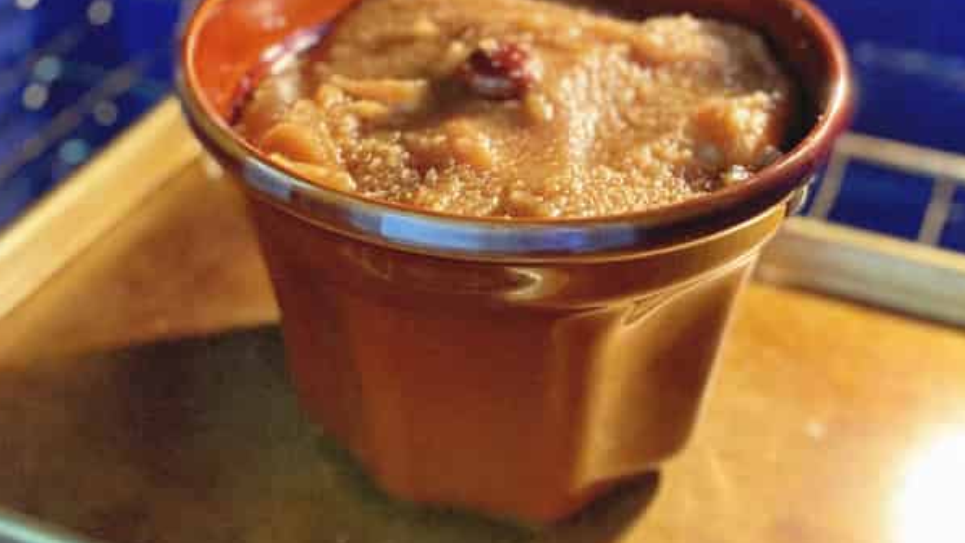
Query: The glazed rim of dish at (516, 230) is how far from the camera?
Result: approx. 48.7 cm
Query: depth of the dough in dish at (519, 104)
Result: approx. 54.4 cm
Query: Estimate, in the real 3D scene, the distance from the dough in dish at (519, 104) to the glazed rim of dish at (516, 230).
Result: approx. 6.7 cm
